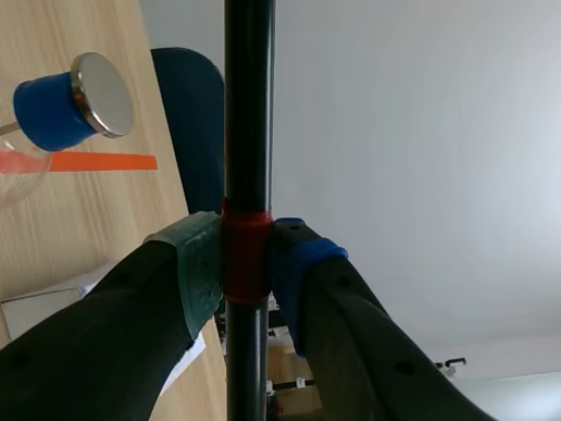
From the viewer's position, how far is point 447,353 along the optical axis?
253.2 cm

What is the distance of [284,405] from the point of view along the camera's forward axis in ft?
8.097

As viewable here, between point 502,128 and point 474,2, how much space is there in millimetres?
463

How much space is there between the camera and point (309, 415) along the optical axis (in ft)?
7.928

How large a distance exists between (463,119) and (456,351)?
1643 millimetres

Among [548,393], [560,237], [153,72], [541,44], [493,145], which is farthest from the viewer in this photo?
[548,393]

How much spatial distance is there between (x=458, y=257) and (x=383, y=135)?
0.797m

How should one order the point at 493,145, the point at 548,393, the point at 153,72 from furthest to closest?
the point at 548,393
the point at 493,145
the point at 153,72

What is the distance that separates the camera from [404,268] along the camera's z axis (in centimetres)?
202.7

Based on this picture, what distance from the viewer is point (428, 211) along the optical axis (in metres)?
1.754

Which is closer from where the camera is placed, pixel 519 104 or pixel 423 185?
pixel 519 104

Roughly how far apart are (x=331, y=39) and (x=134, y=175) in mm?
957

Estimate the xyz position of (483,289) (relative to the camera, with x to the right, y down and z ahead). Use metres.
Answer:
(1.028, 0.403, 2.123)

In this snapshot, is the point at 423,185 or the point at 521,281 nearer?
the point at 423,185

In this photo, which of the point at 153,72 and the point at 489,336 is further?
the point at 489,336

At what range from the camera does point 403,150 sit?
1553 mm

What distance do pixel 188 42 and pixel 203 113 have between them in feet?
2.562

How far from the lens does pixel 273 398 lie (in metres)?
2.416

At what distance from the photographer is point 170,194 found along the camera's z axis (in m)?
0.611

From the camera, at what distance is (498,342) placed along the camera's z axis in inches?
97.30

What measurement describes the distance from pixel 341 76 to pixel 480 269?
1221 mm

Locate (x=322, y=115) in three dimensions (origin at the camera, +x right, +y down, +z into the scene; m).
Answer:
(0.144, -0.325, 1.472)

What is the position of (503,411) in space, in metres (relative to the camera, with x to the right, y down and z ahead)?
(1.230, 1.108, 2.275)
